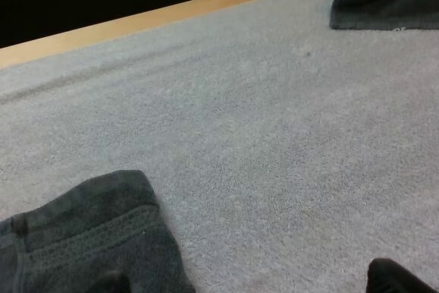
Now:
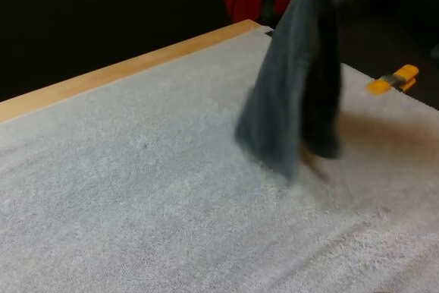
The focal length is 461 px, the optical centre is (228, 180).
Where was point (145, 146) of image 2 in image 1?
[309, 54]
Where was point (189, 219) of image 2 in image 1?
[348, 129]
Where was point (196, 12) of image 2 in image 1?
out of view
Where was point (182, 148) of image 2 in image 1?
[348, 59]
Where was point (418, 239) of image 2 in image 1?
out of view
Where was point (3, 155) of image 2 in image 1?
[170, 51]
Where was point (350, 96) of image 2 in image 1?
out of view
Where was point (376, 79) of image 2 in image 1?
out of view
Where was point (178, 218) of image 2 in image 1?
[336, 127]
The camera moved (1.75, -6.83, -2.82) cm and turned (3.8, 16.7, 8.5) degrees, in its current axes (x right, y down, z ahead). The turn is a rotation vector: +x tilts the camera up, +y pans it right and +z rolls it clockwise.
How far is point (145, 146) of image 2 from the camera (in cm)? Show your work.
Match in image 1: (309, 54)
Lens distortion: small
Corrected for the turn = (309, 54) rotated by (-3.8, -16.7, -8.5) degrees = (157, 86)
Parallax in y = 86 − 146 = -60 px
Pixels from centre = 86 − 180 = -94 px
Depth = (focal length × move down − pixels from centre × move ahead) ÷ parallax = (461 × (-6.83) − (-94) × (-2.82)) ÷ (-60) = (-3148.63 − 265.08) ÷ (-60) = -3413.71 ÷ (-60) = 56.9 cm
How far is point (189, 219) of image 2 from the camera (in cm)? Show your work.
Match in image 1: (348, 129)
Lens distortion: small
Corrected for the turn = (348, 129) rotated by (-3.8, -16.7, -8.5) degrees = (205, 154)
Parallax in y = 154 − 219 = -65 px
Pixels from centre = 154 − 180 = -26 px
Depth = (focal length × move down − pixels from centre × move ahead) ÷ parallax = (461 × (-6.83) − (-26) × (-2.82)) ÷ (-65) = (-3148.63 − 73.32) ÷ (-65) = -3221.95 ÷ (-65) = 49.6 cm
